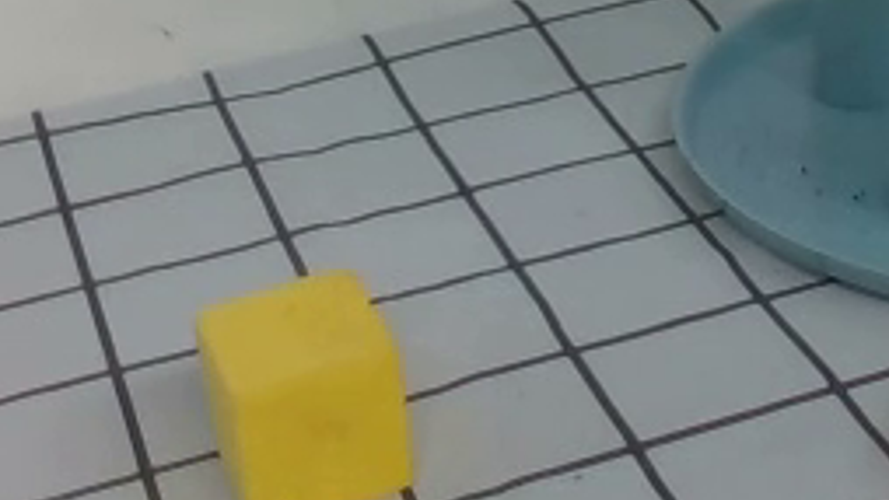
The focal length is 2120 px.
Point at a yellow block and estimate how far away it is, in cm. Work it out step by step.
Location: (299, 354)
Edge pixels: (214, 425), (396, 373)
Apparent span = √((396 - 214)² + (425 - 373)²) = 189 px
Physical span ≈ 3.7 cm
Depth = focal length × physical span / apparent span = 2120 × 3.7 / 189 = 41.5 cm
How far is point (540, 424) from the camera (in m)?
0.460
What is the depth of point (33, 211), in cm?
54.7
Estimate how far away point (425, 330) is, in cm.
49.4
